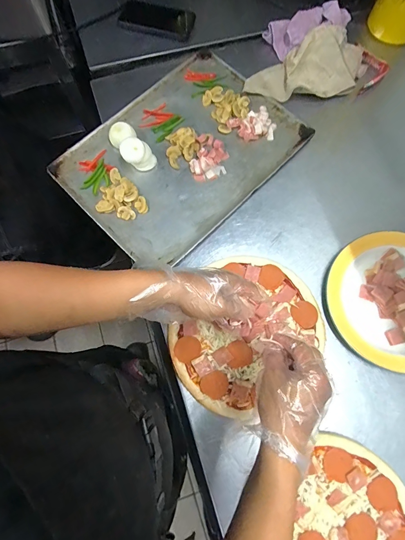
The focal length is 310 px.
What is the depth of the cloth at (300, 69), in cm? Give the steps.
Edges: (253, 94), (341, 26)
True span: about 23.9 cm
Span in the image = sqrt((341 - 253)^2 + (94 - 26)^2) = 111 px
Depth = focal length * true span / span in the image = 310 * 23.9 / 111 = 66.7 cm
